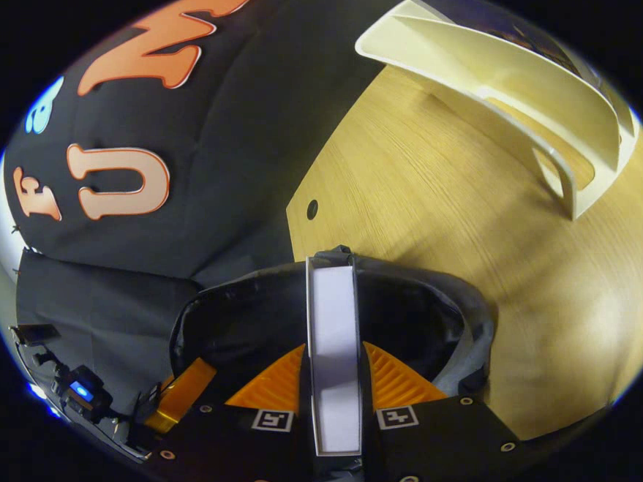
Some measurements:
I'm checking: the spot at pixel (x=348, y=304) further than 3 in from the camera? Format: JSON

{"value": true}

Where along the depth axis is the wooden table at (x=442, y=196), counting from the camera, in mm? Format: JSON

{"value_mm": 280}

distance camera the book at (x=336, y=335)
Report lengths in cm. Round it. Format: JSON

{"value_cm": 14}

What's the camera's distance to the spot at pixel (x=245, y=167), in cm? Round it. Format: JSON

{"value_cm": 57}

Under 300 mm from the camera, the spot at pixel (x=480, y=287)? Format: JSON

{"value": true}

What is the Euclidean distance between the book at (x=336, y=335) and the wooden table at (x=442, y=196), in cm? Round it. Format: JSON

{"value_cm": 25}

